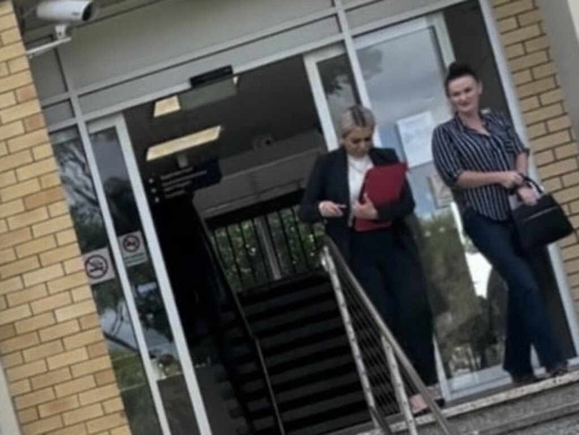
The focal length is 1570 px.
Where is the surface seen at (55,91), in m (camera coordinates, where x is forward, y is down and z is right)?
(9.27, -0.75, -1.38)

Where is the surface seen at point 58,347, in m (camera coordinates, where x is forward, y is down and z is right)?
(7.96, 0.66, -1.17)

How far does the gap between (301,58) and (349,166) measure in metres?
1.66

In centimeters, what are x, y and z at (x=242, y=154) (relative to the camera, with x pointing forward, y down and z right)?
(1627, -65, -48)

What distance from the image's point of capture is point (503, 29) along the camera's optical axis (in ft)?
29.6

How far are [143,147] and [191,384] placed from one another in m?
4.03

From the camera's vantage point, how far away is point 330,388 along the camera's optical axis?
42.7ft

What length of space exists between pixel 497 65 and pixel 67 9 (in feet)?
8.36

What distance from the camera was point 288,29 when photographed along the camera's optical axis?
927 cm

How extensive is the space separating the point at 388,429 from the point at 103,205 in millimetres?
2741

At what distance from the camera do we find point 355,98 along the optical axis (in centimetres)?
927

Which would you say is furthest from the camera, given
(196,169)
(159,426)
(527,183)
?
(196,169)

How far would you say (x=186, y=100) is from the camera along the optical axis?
10203mm

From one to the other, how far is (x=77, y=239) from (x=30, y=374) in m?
0.76

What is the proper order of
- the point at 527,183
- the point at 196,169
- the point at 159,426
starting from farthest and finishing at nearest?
the point at 196,169 → the point at 159,426 → the point at 527,183

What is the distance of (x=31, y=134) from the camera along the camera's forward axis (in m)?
7.96

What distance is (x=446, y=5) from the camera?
30.3 feet

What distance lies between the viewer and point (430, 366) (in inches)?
315

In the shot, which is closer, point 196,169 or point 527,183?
point 527,183

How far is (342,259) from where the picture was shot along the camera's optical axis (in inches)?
298

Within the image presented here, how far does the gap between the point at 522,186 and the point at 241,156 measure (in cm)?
878

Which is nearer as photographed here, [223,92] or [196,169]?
[223,92]

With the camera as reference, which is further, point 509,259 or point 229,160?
point 229,160
